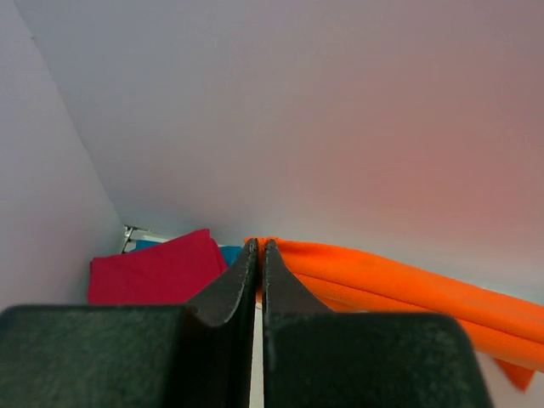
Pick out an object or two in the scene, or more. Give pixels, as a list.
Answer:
- cloth (382, 281)

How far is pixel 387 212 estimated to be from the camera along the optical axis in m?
0.530

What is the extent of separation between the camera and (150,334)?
0.105ft

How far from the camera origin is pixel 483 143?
400mm

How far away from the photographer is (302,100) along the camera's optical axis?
1.275 feet

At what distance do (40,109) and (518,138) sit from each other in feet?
1.907

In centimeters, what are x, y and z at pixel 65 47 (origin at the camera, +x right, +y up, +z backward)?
(-24.2, 18.2, -37.4)

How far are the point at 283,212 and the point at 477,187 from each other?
11.54 inches

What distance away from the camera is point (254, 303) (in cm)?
8.4

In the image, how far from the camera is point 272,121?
419 millimetres

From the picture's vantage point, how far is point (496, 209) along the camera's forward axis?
1.606 ft

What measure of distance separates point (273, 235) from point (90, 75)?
1.258ft

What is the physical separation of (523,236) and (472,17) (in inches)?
15.50

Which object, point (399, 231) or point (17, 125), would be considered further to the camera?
point (399, 231)

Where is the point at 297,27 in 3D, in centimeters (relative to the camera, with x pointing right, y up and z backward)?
(1.9, 17.5, -32.1)

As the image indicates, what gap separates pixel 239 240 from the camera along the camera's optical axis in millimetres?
661

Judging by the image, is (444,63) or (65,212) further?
(65,212)

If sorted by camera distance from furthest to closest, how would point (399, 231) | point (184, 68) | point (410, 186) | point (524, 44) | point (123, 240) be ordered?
point (123, 240) > point (399, 231) > point (410, 186) > point (184, 68) > point (524, 44)
